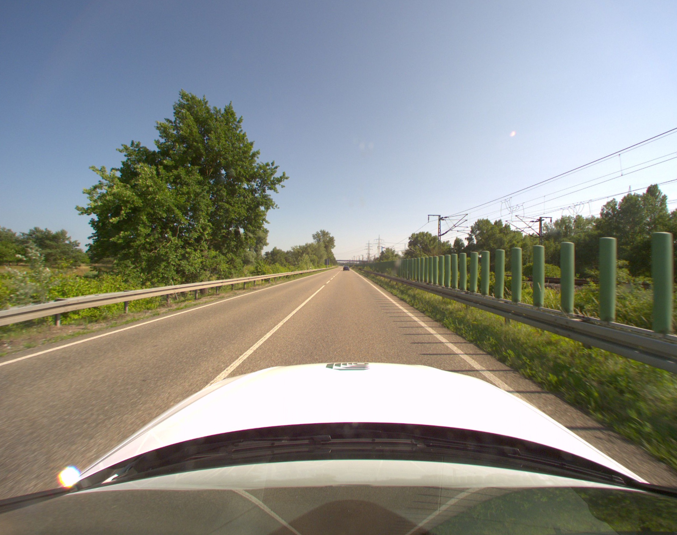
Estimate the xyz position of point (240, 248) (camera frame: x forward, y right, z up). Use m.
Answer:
(21.58, -7.95, 1.51)

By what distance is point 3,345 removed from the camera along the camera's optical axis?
17.4ft

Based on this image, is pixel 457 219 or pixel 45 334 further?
pixel 457 219

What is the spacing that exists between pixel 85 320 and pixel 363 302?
890 cm

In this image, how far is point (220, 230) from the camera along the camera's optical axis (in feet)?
66.3

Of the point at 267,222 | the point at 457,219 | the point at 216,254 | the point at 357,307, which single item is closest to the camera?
the point at 357,307

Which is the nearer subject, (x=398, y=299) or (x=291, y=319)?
(x=291, y=319)

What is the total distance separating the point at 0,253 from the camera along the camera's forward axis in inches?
2778

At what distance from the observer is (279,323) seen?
6878 millimetres

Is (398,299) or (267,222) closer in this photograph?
(398,299)

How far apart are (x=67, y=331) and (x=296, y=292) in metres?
9.76

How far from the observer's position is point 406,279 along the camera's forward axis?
52.7 ft

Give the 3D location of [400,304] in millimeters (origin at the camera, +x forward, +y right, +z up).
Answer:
(9966, 2374, -1397)

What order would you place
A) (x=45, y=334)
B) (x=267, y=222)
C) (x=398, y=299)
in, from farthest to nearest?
(x=267, y=222), (x=398, y=299), (x=45, y=334)

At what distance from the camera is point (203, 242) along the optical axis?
17.8m

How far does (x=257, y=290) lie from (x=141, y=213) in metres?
7.04

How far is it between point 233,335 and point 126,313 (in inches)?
204

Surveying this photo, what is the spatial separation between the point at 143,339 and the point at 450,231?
3245 centimetres

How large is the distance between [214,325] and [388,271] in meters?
18.5

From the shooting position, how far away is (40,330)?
6169 mm

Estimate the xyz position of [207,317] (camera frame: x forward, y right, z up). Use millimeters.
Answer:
(7687, -3775, -1440)

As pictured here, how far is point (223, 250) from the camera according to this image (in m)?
19.6

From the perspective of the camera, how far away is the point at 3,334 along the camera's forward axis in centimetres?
547
